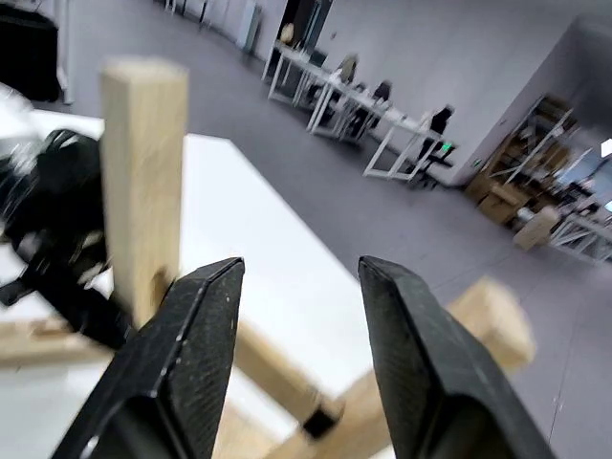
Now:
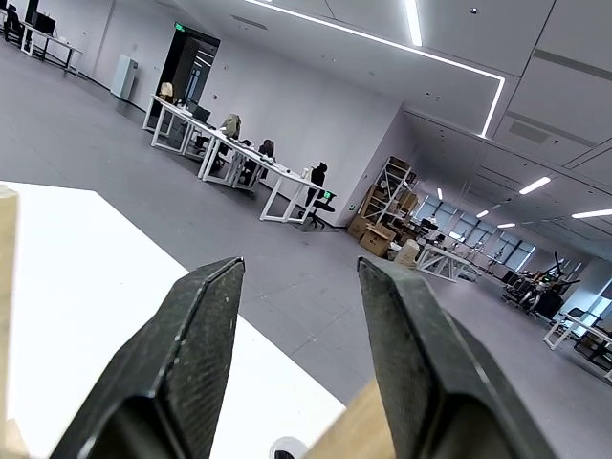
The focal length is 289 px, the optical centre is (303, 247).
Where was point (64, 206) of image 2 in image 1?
[203, 152]
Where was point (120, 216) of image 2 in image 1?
[243, 163]
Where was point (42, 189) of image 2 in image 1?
[187, 137]
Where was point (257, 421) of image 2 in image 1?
[348, 354]
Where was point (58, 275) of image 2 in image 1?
[200, 209]
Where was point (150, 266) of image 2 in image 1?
[266, 208]
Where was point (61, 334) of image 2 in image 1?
[203, 254]
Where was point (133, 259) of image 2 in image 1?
[253, 201]
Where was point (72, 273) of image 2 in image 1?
[209, 208]
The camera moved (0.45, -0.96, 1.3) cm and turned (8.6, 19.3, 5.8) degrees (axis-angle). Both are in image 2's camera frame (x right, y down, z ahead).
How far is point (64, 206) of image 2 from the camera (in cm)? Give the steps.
In image 1: (203, 152)
Lens distortion: small
With the camera's turn undone = (203, 152) rotated by (-8.6, -19.3, -5.8) degrees = (72, 202)
Parallax in x = 72 − 64 = 8 px, too small to triangulate
Depth ≈ 57.7 cm
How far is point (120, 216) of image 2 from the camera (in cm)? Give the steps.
In image 1: (243, 163)
Lens distortion: small
With the camera's turn undone = (243, 163) rotated by (-8.6, -19.3, -5.8) degrees = (126, 213)
Parallax in x = 126 − 120 = 6 px, too small to triangulate
Depth ≈ 63.6 cm
